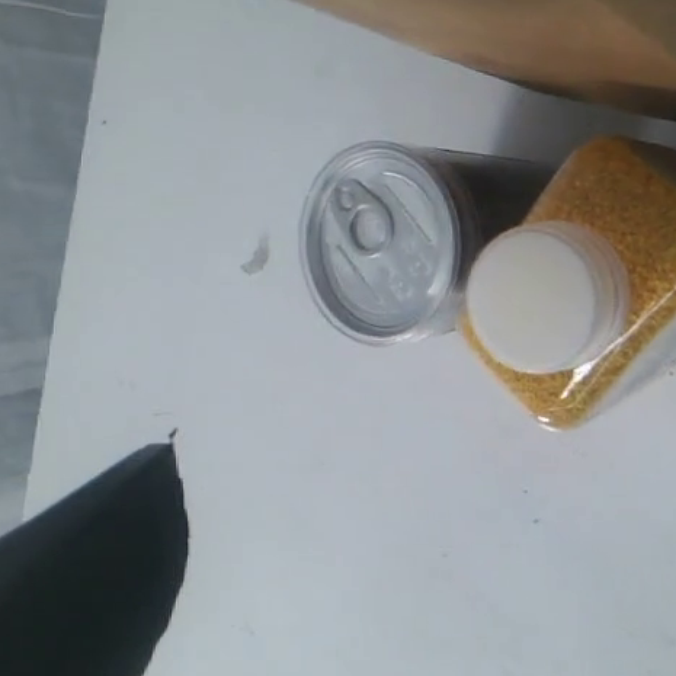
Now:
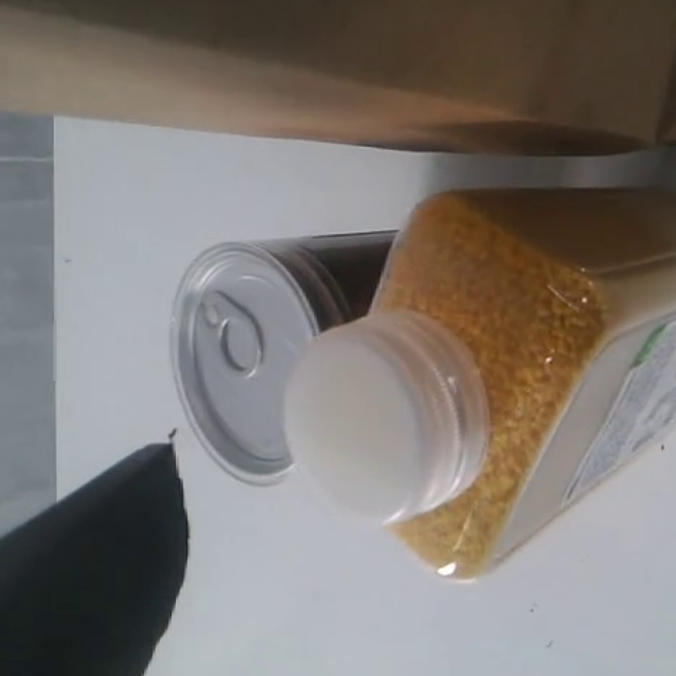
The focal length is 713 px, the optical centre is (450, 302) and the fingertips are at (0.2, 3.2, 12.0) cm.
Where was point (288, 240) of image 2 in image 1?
[422, 148]
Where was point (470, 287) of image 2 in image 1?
[622, 212]
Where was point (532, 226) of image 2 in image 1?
[673, 174]
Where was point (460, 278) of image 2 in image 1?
[615, 204]
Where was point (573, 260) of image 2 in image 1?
out of view
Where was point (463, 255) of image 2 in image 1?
[620, 187]
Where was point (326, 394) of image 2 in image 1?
[514, 273]
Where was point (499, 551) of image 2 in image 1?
[591, 413]
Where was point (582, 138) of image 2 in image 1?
out of view
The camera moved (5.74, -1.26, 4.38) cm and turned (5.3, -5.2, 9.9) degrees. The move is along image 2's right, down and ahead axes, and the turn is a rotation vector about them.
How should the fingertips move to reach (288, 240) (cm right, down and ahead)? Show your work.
Match in image 1: (422, 148)
Lens distortion: small
Corrected for the turn = (422, 148) rotated by (-5.3, 5.2, -9.9) degrees = (466, 217)
Shift in x = 466 − 288 = 178 px
Pixels from centre = 466 − 450 = 16 px
Depth = (focal length × move right − pixels from centre × move ahead) ÷ shift = (713 × 5.74 − 16 × 4.38) ÷ 178 = (4092.62 − 70.08) ÷ 178 = 4022.54 ÷ 178 = 22.6 cm
Right of the camera = (x − centre x) × depth ÷ focal length = (288 − 450) × 22.6 ÷ 713 = -5.1 cm
Down from the camera = (y − centre y) × depth ÷ focal length = (240 − 302) × 22.6 ÷ 713 = -2.0 cm
Offset = (right, down, depth) − fingertips = (-5.1, -2.0, 22.6) − (0.2, 3.2, 12.0) = (-5.3, -5.2, 10.6) cm
If I closed now, would that point be between the fingertips? no
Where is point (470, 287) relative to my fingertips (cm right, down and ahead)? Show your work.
Match in image 1: (622, 212)
Lens distortion: small
Corrected for the turn = (622, 212) rotated by (-5.3, 5.2, -9.9) degrees = (677, 242)
Shift in x = 677 − 470 = 207 px
Pixels from centre = 677 − 450 = 227 px
Depth = (focal length × move right − pixels from centre × move ahead) ÷ shift = (713 × 5.74 − 227 × 4.38) ÷ 207 = (4092.62 − 994.26) ÷ 207 = 3098.36 ÷ 207 = 15.0 cm
Right of the camera = (x − centre x) × depth ÷ focal length = (470 − 450) × 15.0 ÷ 713 = 0.4 cm
Down from the camera = (y − centre y) × depth ÷ focal length = (287 − 302) × 15.0 ÷ 713 = -0.3 cm
Offset = (right, down, depth) − fingertips = (0.4, -0.3, 15.0) − (0.2, 3.2, 12.0) = (0.2, -3.5, 3.0) cm
If I closed now, would that point be between the fingertips? no
